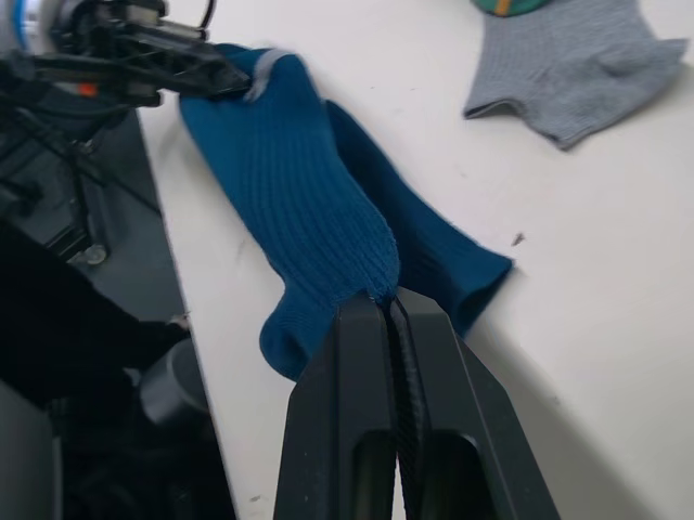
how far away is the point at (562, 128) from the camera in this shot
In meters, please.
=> 0.196 m
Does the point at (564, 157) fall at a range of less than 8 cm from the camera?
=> no
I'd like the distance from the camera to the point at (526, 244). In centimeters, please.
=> 18.2 cm
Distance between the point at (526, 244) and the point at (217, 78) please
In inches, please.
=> 6.7 in
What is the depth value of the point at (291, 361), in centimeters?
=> 13.3 cm
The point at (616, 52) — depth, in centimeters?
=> 19.0 cm
